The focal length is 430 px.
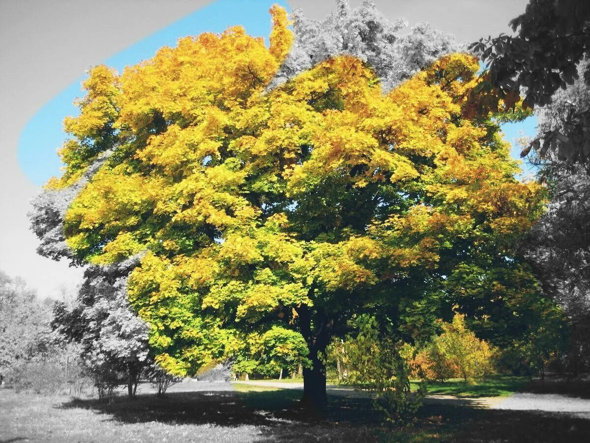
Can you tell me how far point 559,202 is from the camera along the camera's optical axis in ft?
35.0

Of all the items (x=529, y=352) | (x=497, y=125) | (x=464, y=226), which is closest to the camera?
(x=464, y=226)

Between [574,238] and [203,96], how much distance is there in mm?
12987

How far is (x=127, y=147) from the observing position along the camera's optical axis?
18516mm

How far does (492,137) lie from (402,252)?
7821mm

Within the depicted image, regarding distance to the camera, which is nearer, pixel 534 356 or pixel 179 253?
pixel 179 253

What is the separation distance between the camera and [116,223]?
15.9m

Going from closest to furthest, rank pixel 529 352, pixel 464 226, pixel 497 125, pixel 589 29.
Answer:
1. pixel 589 29
2. pixel 464 226
3. pixel 497 125
4. pixel 529 352

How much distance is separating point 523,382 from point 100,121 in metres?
31.1

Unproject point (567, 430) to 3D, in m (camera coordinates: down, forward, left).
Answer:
(6.16, 12.70, -8.02)

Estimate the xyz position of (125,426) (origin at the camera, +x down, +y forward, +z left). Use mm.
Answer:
(6712, 14133, 5568)

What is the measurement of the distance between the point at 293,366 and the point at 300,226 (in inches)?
189

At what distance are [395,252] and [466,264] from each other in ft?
10.00

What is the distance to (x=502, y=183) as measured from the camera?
1411cm

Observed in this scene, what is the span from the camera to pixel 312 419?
15.5 m

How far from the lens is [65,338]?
1891 cm

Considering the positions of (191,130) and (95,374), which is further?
(95,374)

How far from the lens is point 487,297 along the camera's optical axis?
47.2ft

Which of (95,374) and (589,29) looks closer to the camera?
(589,29)

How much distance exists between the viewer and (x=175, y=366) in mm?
13570

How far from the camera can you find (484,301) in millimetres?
14523

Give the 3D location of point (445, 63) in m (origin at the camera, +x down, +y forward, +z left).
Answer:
(-6.14, 16.80, -5.87)

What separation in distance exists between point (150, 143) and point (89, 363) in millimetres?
10171
